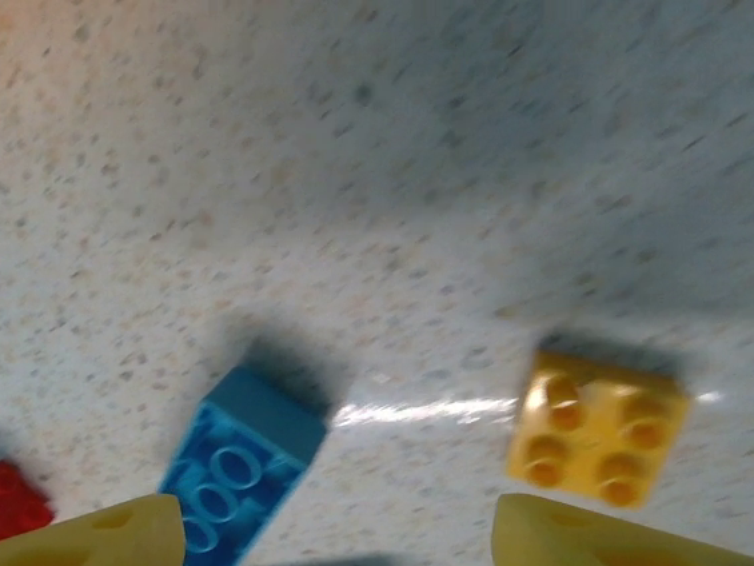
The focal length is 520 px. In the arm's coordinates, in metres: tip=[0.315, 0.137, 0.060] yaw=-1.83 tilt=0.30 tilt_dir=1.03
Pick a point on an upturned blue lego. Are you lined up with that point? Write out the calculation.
Upturned blue lego: pixel (240, 482)
Spot straight below the gripper: (391, 388)
Error right in the picture ≈ -0.035 m
Error up in the picture ≈ -0.022 m
Picture right, in the arm's axes = (cos(yaw), sin(yaw)) = (cos(-1.83), sin(-1.83)) = (-0.256, -0.967)
Picture up, in the arm's axes = (-sin(yaw), cos(yaw)) = (0.967, -0.256)
Move = error right × picture right + error up × picture up = -0.035 × (-0.256, -0.967) + (-0.022) × (0.967, -0.256) = (-0.012, 0.039) m
Goal = tip + move = (0.315, 0.137) + (-0.012, 0.039) = (0.303, 0.176) m
Distance to move = √((-0.012)² + 0.039²) = 0.041 m
Lined up (within 0.02 m)? 0.041 ≥ 0.02, so no
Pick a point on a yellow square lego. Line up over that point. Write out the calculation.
Yellow square lego: pixel (597, 427)
Spot straight below the gripper: (391, 388)
Error right in the picture ≈ 0.048 m
Error up in the picture ≈ 0.002 m
Picture right, in the arm's axes = (cos(yaw), sin(yaw)) = (cos(-1.83), sin(-1.83)) = (-0.256, -0.967)
Picture up, in the arm's axes = (-sin(yaw), cos(yaw)) = (0.967, -0.256)
Move = error right × picture right + error up × picture up = 0.048 × (-0.256, -0.967) + 0.002 × (0.967, -0.256) = (-0.010, -0.047) m
Goal = tip + move = (0.315, 0.137) + (-0.010, -0.047) = (0.305, 0.090) m
Distance to move = √((-0.010)² + (-0.047)²) = 0.048 m
Lined up already (within 0.02 m)? 0.048 ≥ 0.02, so no
